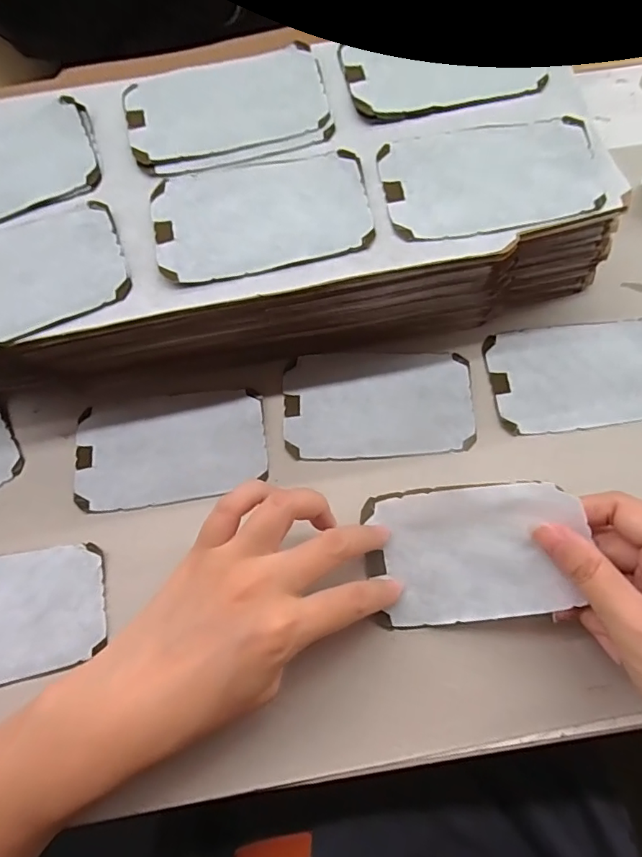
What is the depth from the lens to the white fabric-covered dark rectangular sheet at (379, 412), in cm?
32.2
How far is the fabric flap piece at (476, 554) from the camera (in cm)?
27.1
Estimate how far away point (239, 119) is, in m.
0.302
